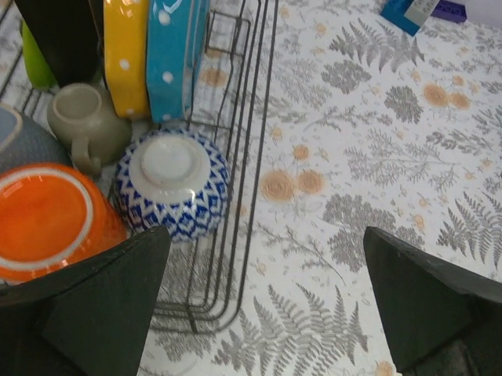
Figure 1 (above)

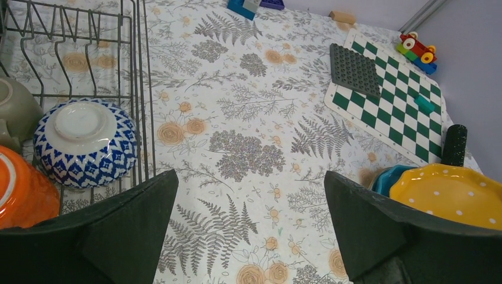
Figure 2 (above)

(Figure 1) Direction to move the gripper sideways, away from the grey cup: right.
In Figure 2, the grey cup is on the left.
